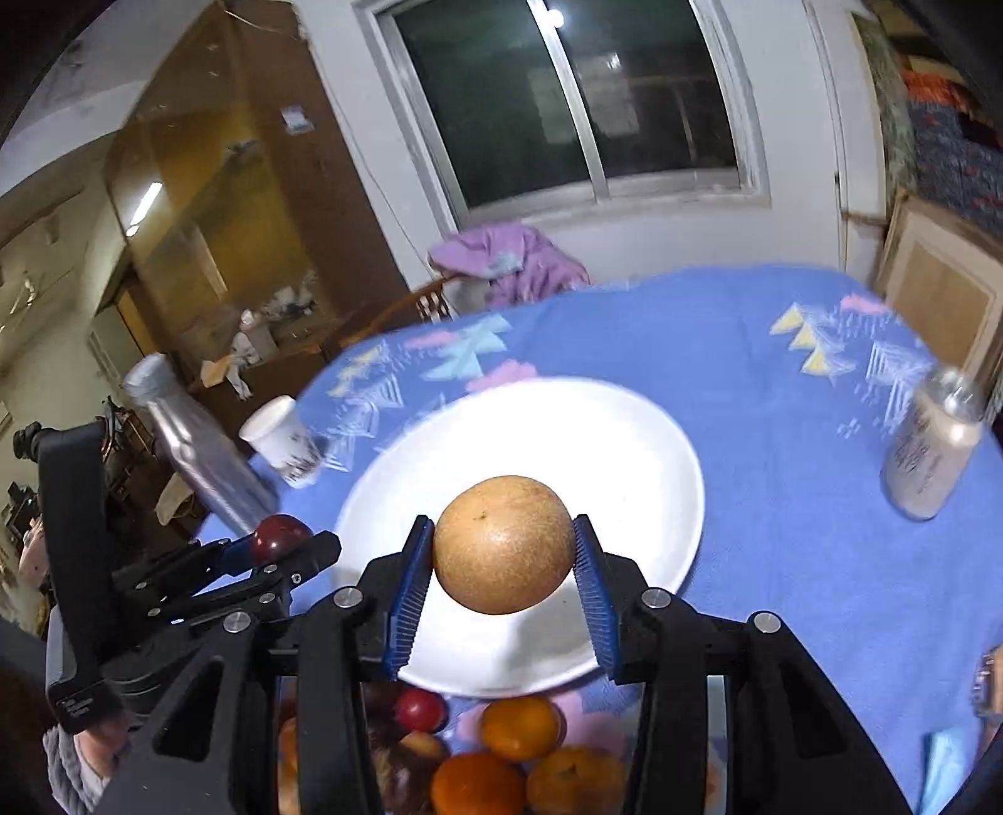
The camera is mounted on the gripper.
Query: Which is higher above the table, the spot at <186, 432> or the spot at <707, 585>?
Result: the spot at <186, 432>
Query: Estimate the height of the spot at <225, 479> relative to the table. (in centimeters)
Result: roughly 7.2 centimeters
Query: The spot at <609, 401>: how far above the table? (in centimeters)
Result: roughly 2.8 centimeters
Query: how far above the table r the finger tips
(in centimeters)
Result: roughly 11.2 centimeters
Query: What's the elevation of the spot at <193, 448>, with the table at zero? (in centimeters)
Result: roughly 12.0 centimeters
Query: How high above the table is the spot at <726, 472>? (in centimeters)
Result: roughly 0.0 centimeters
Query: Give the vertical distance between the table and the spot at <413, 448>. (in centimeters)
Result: roughly 2.5 centimeters
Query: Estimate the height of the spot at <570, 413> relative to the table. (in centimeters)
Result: roughly 1.7 centimeters
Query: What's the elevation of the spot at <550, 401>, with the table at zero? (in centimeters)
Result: roughly 2.3 centimeters
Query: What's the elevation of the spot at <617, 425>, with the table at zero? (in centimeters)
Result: roughly 2.0 centimeters
